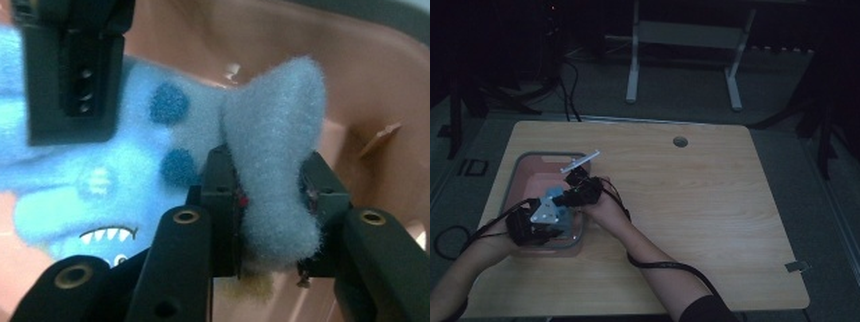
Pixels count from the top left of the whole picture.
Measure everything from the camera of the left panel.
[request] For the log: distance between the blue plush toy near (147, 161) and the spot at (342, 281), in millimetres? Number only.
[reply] 65
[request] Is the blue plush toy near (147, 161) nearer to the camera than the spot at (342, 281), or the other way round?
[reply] spot at (342, 281)
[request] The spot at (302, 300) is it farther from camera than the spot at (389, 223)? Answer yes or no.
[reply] yes
